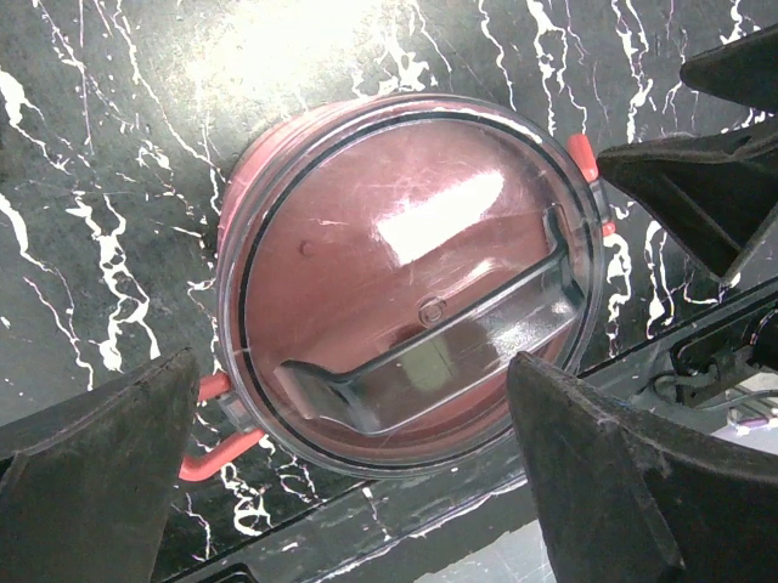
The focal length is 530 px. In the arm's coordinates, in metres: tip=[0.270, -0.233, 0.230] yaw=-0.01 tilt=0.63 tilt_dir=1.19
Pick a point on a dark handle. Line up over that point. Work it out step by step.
Dark handle: pixel (424, 355)
Spot straight below the gripper: (328, 324)
Error right in the image ≈ 0.023 m
Error up in the image ≈ -0.001 m
Image right, in the arm's axes = (cos(yaw), sin(yaw)) = (cos(-0.01), sin(-0.01)) = (1.000, -0.010)
Image up, in the arm's axes = (-sin(yaw), cos(yaw)) = (0.010, 1.000)
Move = error right * image right + error up * image up = 0.023 * (1.000, -0.010) + (-0.001) * (0.010, 1.000) = (0.023, -0.001) m
New position = tip + move = (0.270, -0.233) + (0.023, -0.001) = (0.293, -0.234) m
Distance to move = sqrt(0.023^2 + (-0.001)^2) = 0.023 m
Lined up before the move (within 0.02 m)? 0.023 >= 0.02, so no
